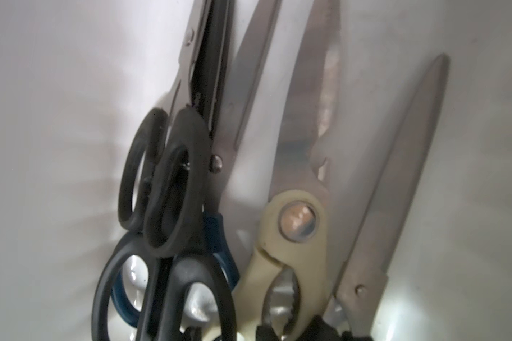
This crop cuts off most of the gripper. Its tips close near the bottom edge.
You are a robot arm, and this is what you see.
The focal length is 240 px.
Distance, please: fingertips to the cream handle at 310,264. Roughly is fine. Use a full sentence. Right now, the cream handle at 310,264 is 0.04m from the gripper tips.
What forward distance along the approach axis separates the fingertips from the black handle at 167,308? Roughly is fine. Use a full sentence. Depth-wise, along the approach, the black handle at 167,308 lies in front of the fingers by 0.01m.
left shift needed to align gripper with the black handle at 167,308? Yep
